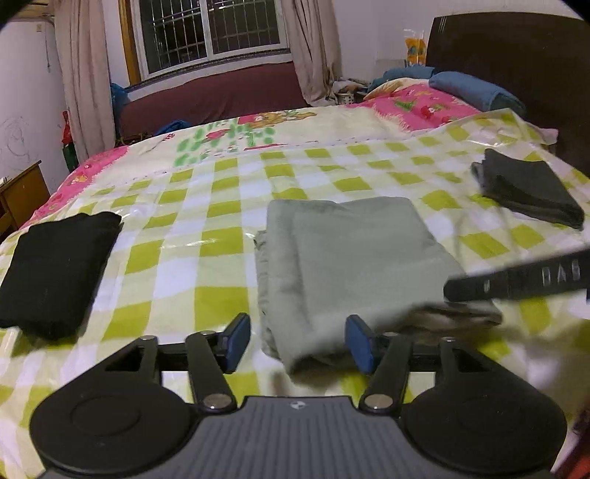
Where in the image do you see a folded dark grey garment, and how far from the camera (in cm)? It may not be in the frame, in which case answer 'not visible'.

(527,190), 34.1 centimetres

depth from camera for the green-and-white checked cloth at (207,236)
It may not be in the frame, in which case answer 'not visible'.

About 35.8 centimetres from the camera.

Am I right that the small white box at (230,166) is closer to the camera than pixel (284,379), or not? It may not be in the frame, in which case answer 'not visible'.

not visible

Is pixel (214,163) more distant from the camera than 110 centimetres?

no

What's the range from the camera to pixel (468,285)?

It's about 14.5 centimetres away.

